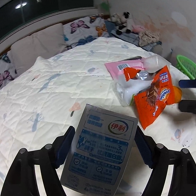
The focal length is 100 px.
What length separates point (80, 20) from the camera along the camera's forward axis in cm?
79.5

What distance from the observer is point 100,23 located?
91.0cm

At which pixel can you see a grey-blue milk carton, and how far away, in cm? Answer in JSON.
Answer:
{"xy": [103, 146], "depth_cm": 8.8}

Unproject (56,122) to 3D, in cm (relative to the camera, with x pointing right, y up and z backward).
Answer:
(-8.2, -4.7, -17.4)

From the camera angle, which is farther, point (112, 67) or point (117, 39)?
point (117, 39)

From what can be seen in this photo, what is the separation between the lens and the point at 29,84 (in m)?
0.261

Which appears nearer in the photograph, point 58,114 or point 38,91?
point 58,114

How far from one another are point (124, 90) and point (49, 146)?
0.139m

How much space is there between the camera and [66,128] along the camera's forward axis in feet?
0.541

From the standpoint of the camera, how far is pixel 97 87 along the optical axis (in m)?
0.223

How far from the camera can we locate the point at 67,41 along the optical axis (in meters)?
0.843

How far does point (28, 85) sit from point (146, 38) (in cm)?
109.8

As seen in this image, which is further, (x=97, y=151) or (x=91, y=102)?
(x=91, y=102)

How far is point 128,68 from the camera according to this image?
148 millimetres

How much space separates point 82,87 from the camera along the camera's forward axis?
0.225 metres

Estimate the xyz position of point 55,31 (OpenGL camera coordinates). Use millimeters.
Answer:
(-425, 658, -727)

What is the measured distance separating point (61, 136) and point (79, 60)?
282 mm

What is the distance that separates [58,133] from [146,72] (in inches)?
7.24
